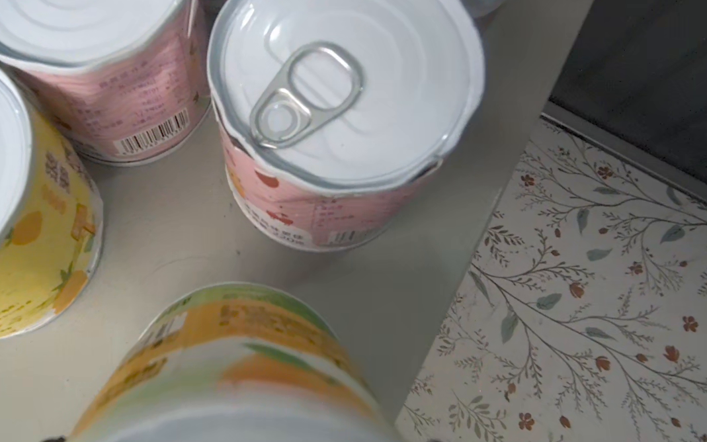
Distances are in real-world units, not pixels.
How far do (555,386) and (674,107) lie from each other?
325 millimetres

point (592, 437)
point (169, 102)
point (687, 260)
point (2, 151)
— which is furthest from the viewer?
point (687, 260)

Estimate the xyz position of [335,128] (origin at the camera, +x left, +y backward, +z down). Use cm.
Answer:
(0.6, -12.1, -2.3)

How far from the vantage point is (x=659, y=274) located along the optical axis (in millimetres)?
606

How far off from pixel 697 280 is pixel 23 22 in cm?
69.2

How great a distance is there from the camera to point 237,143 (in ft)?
0.378

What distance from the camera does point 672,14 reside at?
0.521m

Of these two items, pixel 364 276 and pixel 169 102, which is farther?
pixel 364 276

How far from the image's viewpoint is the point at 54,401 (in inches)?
5.39

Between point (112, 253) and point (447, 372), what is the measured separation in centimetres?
43.6

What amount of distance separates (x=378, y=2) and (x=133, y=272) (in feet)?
0.393

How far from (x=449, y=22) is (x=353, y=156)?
0.156ft

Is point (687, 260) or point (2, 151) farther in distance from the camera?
point (687, 260)

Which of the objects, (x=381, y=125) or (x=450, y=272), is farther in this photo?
(x=450, y=272)

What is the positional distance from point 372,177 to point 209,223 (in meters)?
0.077

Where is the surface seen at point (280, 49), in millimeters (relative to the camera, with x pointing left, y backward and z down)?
(22, -124, -45)

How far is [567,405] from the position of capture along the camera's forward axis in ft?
1.772

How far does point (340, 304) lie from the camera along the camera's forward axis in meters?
0.168

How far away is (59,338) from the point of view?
5.62 inches

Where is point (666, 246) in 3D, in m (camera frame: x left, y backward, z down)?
(-0.343, -0.618, 0.026)

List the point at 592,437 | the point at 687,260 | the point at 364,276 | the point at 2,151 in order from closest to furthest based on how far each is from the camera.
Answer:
1. the point at 2,151
2. the point at 364,276
3. the point at 592,437
4. the point at 687,260

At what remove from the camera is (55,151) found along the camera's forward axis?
0.381 ft

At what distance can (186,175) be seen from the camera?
16.9 cm
